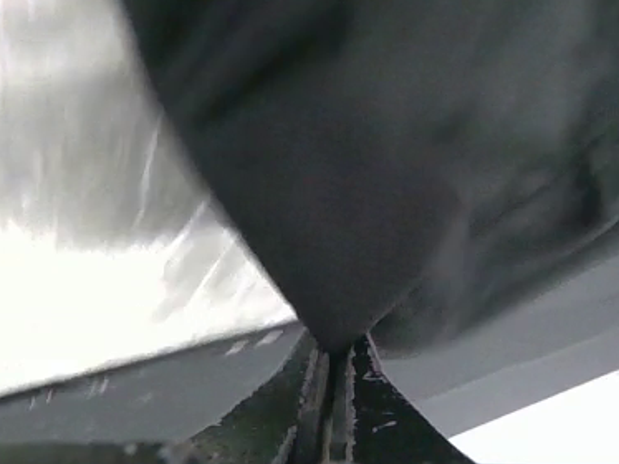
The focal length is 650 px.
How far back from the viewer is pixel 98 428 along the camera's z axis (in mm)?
197

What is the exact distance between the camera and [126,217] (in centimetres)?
15.2

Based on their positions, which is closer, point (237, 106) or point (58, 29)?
point (58, 29)

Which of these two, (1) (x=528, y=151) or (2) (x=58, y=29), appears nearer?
(2) (x=58, y=29)

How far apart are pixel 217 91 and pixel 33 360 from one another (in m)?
0.086

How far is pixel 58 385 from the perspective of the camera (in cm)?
17.9

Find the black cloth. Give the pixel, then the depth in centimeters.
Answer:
[502,72], 17.1 centimeters

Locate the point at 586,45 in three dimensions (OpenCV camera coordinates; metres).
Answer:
(0.079, -0.053, 0.180)

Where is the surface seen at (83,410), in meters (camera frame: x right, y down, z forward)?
(-0.064, 0.051, 0.188)

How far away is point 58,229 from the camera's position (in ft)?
0.481

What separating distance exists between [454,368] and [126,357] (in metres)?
0.143

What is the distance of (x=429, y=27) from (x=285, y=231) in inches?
2.36

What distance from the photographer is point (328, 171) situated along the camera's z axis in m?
0.163

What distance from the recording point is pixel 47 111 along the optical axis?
0.420 feet

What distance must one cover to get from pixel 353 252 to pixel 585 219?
0.101 metres

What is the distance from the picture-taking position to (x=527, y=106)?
18.4 cm

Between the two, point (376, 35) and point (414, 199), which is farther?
point (414, 199)

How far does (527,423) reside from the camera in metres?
0.355
